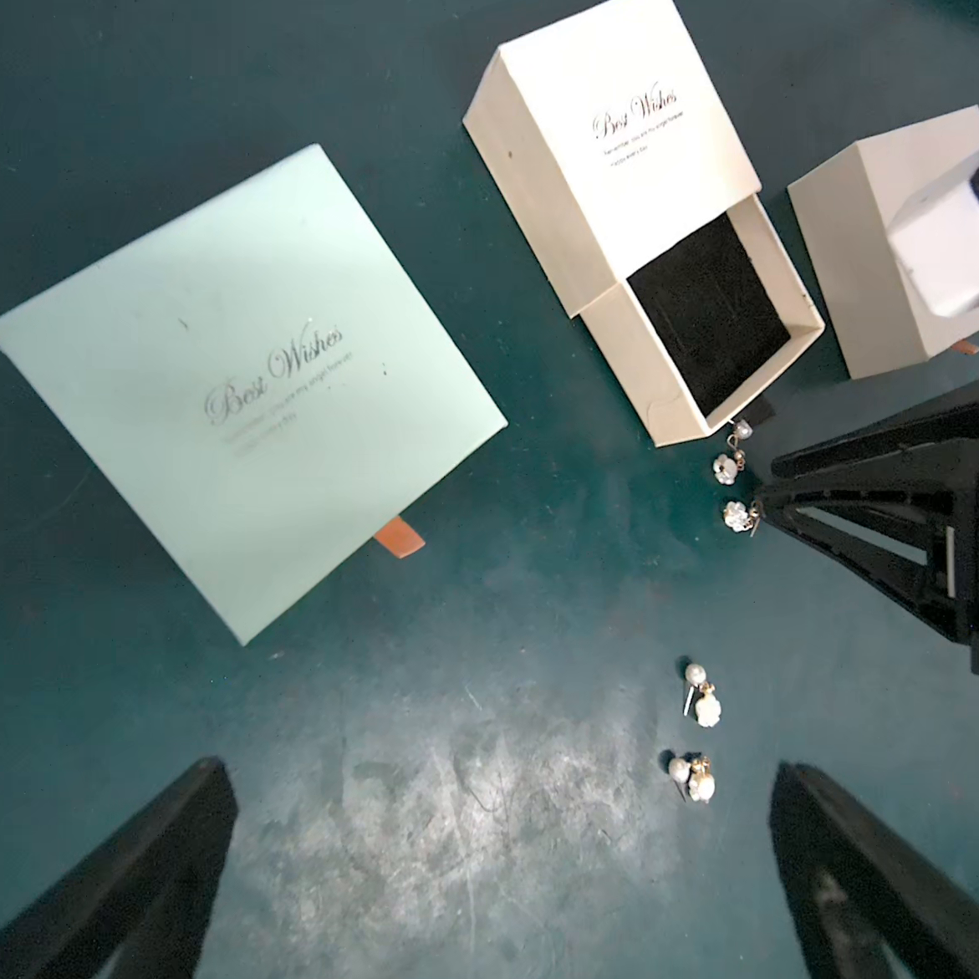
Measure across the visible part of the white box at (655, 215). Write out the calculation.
True span ~ 8.4 cm
Edges: (543, 269), (752, 169)
Apparent span = sqrt((752 - 543)**2 + (269 - 169)**2) = 232 px
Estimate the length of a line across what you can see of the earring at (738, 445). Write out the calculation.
True span ~ 2.8 cm
Edges: (719, 482), (749, 425)
Apparent span = sqrt((749 - 719)**2 + (482 - 425)**2) = 64 px
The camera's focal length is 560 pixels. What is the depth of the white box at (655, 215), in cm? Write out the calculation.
Distance = focal length * true span / apparent span = 560 * 8.4 / 232 = 20.3 cm
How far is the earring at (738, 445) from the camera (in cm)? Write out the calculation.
Distance = focal length * true span / apparent span = 560 * 2.8 / 64 = 24.5 cm
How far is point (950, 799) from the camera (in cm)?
27.5
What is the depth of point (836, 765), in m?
0.250
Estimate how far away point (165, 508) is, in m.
0.132
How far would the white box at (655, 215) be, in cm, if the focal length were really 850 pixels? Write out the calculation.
Distance = focal length * true span / apparent span = 850 * 8.4 / 232 = 30.8 cm
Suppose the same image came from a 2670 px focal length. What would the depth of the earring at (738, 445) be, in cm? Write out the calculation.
Distance = focal length * true span / apparent span = 2670 * 2.8 / 64 = 116.8 cm
